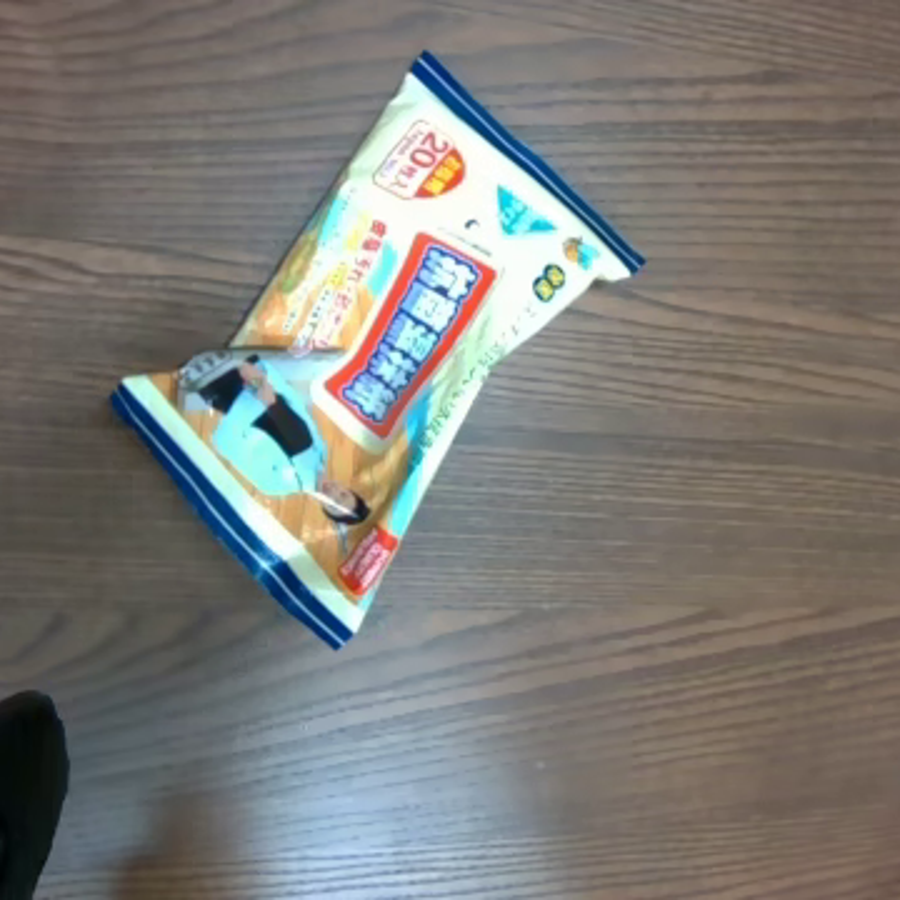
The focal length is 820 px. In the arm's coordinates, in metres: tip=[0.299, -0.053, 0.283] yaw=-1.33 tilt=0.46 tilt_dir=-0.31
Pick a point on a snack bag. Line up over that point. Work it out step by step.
Snack bag: at (298, 426)
Where the gripper would land: (322, 497)
Offset right in the picture ≈ -0.009 m
Offset up in the picture ≈ 0.028 m
Picture right, in the arm's axes = (cos(yaw), sin(yaw)) = (cos(-1.33), sin(-1.33)) = (0.238, -0.971)
Picture up, in the arm's axes = (-sin(yaw), cos(yaw)) = (0.971, 0.238)
Move = offset right * picture right + offset up * picture up = -0.009 * (0.238, -0.971) + 0.028 * (0.971, 0.238) = (0.025, 0.015) m
Target = tip + move = (0.299, -0.053) + (0.025, 0.015) = (0.324, -0.038) m
Distance to move = sqrt(0.025^2 + 0.015^2) = 0.029 m
Lined up before moving (within 0.02 m)? 0.029 >= 0.02, so no
